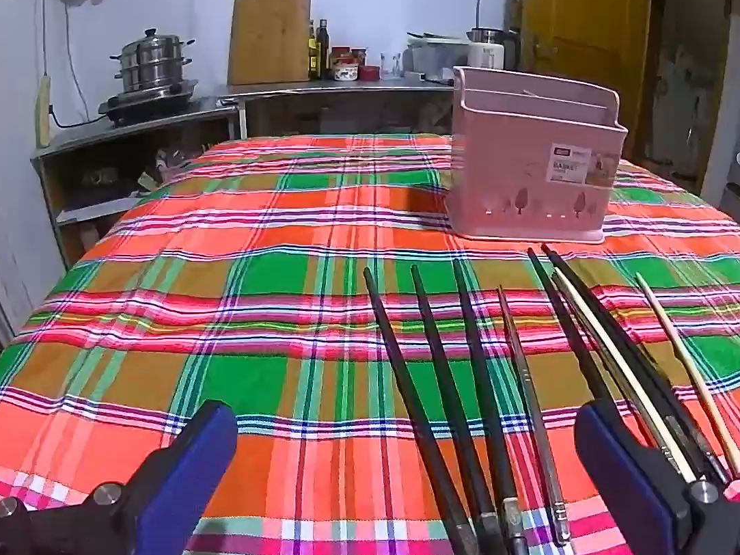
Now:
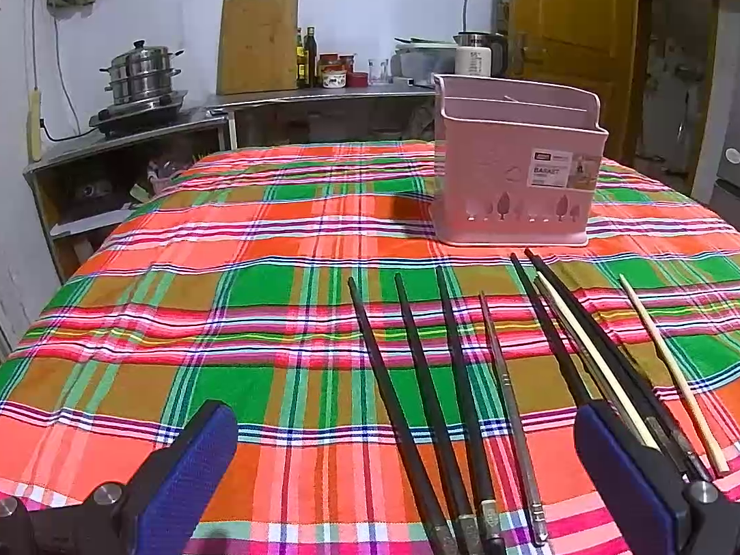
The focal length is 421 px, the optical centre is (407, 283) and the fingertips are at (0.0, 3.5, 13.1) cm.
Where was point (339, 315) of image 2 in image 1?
[355, 305]
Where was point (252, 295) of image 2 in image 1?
[265, 283]
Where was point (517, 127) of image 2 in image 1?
[537, 121]
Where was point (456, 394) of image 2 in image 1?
[475, 389]
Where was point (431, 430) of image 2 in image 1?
[451, 425]
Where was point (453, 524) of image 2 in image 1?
[474, 522]
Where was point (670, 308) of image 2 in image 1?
[686, 308]
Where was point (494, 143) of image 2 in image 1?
[514, 137]
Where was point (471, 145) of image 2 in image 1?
[491, 138]
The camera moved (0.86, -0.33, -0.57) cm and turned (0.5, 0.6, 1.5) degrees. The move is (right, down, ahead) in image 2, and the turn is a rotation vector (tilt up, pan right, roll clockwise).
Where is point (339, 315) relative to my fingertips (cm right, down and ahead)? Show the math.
Match in image 1: (355, 305)
Lens distortion: small
Without the rotation = (355, 305) rotated by (-0.5, -0.6, -1.5) degrees = (351, 310)
Disparity in x = 351 - 339 = 12 px
Pixels from centre = 351 - 407 = -56 px
Depth = (focal length * move right - pixels from centre * move ahead) / disparity = (421 * 0.86 - (-56) * (-0.57)) / 12 = (362.06 - 31.92) / 12 = 330.14 / 12 = 27.5 cm
Right of the camera = (x - centre x) * depth / focal length = (339 - 407) * 27.5 / 421 = -4.4 cm
Down from the camera = (y - centre y) * depth / focal length = (315 - 283) * 27.5 / 421 = 2.1 cm
From the fingertips = (right, down, depth) - fingertips = (-4.4, 2.1, 27.5) - (0.0, 3.5, 13.1) = (-4.4, -1.4, 14.4) cm
Between the fingers? no
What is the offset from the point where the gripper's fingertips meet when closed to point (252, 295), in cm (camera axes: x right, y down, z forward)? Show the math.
Match in image 1: (265, 283)
Lens distortion: small
Without the rotation = (265, 283) rotated by (-0.5, -0.6, -1.5) degrees = (260, 290)
Disparity in x = 260 - 252 = 8 px, too small to triangulate
Depth by eye: about 28.2 cm
Right of the camera: about -10.9 cm
Down from the camera: about 0.9 cm
From the fingertips = (right, down, depth) - fingertips = (-10.9, 0.9, 28.2) - (0.0, 3.5, 13.1) = (-10.9, -2.6, 15.1) cm
Between the fingers? no
